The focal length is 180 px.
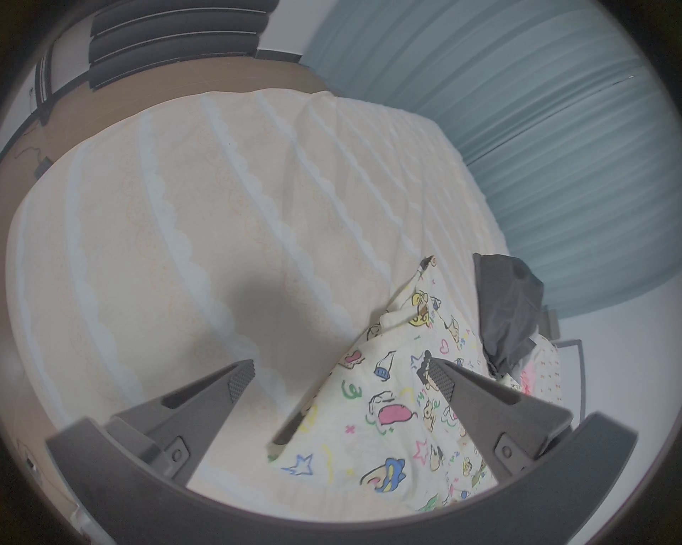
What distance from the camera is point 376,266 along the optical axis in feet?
0.658

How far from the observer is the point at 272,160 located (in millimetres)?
165

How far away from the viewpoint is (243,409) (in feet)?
0.317

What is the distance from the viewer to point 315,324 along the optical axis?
0.476 ft

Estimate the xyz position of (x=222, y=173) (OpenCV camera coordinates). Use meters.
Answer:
(-0.103, -0.087, 0.133)

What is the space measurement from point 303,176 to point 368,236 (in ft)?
0.319

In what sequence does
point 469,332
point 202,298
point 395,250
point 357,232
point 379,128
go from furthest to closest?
point 379,128, point 469,332, point 395,250, point 357,232, point 202,298

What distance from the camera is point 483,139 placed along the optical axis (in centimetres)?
83.5

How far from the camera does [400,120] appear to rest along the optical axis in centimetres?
44.4

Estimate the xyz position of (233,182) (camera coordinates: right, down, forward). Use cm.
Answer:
(-9.3, -7.8, 13.7)

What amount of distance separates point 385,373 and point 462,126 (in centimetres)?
148.5

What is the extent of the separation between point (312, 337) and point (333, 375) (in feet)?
0.117

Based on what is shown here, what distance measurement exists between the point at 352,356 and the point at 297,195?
6.19 inches

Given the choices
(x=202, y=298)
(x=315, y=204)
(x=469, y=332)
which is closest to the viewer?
(x=202, y=298)

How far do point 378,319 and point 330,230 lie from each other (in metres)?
0.101

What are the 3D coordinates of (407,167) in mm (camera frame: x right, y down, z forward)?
(136, -213, 329)

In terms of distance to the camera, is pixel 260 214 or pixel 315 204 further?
pixel 315 204

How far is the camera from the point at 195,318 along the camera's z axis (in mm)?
99

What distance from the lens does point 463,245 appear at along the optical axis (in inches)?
14.93

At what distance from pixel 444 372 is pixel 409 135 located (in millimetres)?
578

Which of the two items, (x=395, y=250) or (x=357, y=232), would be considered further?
(x=395, y=250)

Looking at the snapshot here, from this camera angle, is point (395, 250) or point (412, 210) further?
point (412, 210)

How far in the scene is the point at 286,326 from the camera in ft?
0.432
